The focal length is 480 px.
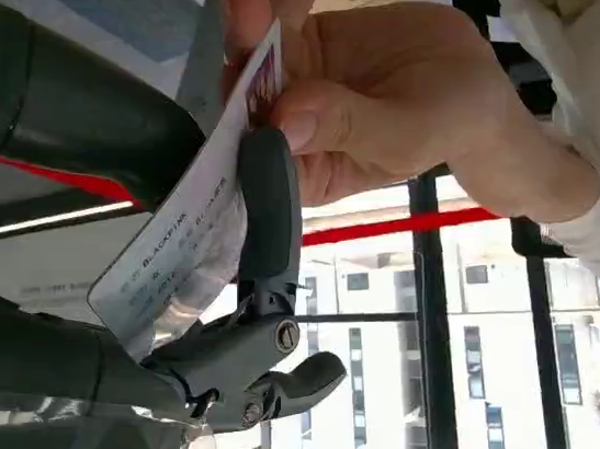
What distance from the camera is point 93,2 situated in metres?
1.62

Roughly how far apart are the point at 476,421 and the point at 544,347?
0.64 metres

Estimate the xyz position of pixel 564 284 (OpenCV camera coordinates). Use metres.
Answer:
(1.644, 0.378, 3.133)

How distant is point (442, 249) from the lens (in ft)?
11.61

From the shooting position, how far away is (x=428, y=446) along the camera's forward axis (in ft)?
10.73

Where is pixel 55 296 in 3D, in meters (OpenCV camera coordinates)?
(-1.985, 0.582, 3.643)

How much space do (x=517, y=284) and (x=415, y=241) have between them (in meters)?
0.72

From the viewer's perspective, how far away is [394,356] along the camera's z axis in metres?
3.56

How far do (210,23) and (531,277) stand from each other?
2668 millimetres

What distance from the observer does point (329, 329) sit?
3826mm

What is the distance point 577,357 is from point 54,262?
12.538 ft

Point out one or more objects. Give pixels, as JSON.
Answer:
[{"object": "white card", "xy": [184, 240]}]

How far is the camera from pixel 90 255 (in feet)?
11.84

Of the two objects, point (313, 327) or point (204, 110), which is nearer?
point (204, 110)

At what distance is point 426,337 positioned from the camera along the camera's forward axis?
3378 mm

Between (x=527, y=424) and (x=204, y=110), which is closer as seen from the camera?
(x=204, y=110)

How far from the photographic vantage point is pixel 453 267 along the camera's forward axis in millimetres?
3475
